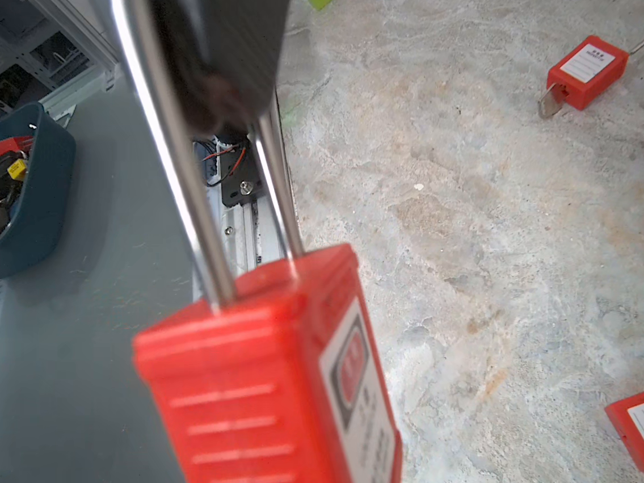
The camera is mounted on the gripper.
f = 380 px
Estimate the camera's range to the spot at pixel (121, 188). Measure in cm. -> 56.9 cm.
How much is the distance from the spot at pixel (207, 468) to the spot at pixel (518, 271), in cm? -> 29.8 cm.
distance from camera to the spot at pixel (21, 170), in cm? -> 56.7 cm.
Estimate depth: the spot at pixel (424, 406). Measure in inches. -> 10.9 in.
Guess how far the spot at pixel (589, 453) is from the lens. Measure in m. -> 0.223 m.
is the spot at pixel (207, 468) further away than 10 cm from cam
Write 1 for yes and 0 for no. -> 0
